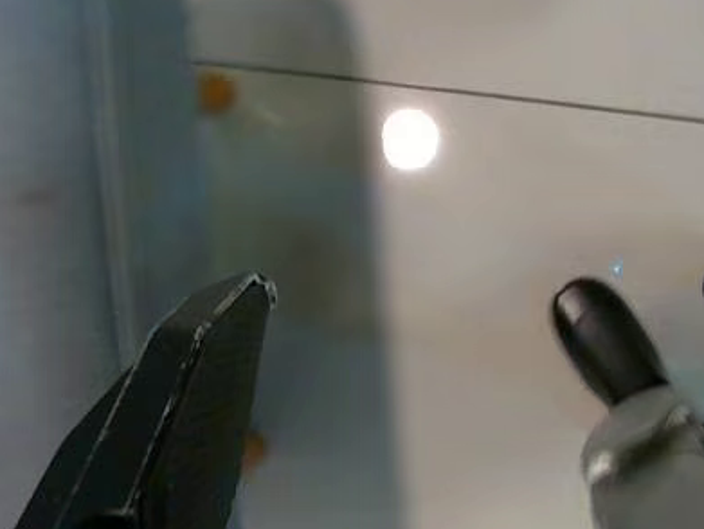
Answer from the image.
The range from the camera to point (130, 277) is 441 millimeters.
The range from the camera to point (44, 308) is 398 millimeters.
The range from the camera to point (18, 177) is 394 millimeters.
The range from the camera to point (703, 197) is 654 millimeters.
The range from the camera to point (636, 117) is 667 millimeters.
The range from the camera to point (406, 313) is 766 millimeters.
